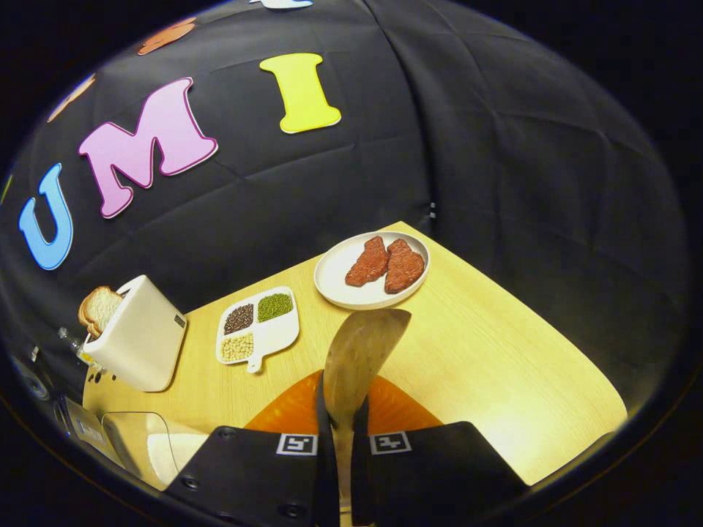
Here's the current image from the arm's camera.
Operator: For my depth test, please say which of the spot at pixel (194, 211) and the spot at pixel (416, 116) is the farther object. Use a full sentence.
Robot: In terms of distance to the camera, between the spot at pixel (194, 211) and the spot at pixel (416, 116) the larger belongs to the spot at pixel (416, 116).
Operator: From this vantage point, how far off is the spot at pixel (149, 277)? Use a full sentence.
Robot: The spot at pixel (149, 277) is at a depth of 17.4 inches.
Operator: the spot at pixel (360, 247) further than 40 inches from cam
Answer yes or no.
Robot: No.
